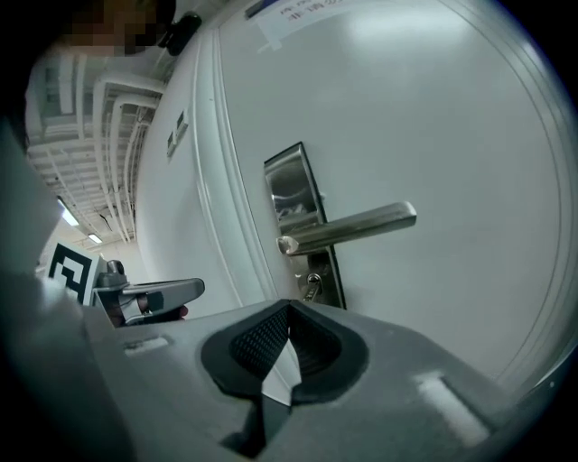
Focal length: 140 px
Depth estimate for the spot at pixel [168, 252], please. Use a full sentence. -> The estimated depth of the spot at pixel [168, 252] from the camera is 59.9 centimeters.
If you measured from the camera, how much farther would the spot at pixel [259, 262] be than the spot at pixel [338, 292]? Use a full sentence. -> The difference in camera distance, the spot at pixel [259, 262] minus the spot at pixel [338, 292], is 6.9 centimeters.
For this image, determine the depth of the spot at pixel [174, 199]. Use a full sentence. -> Looking through the camera, the spot at pixel [174, 199] is about 41.0 centimeters away.
